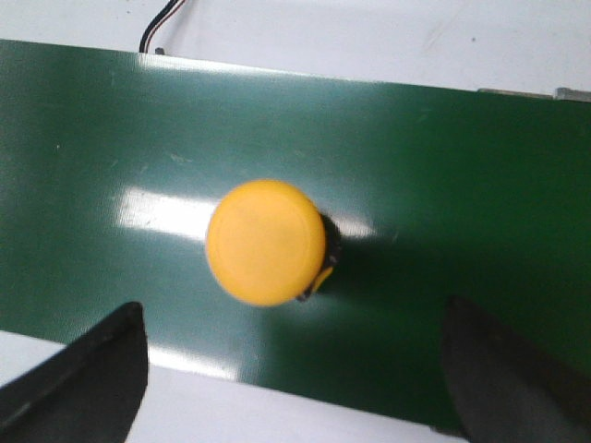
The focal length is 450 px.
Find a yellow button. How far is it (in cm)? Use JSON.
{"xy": [265, 244], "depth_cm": 12.4}
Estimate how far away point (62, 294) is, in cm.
22.3
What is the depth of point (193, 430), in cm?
28.0
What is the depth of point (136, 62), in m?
0.23
